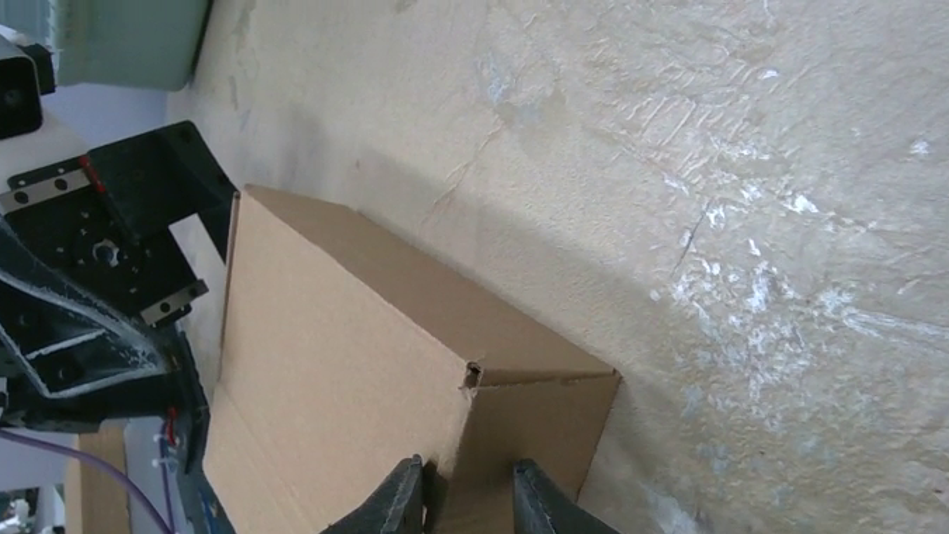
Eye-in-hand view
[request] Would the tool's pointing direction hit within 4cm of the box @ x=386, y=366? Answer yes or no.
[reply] Yes
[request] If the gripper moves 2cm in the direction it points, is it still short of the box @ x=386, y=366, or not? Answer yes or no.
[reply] Yes
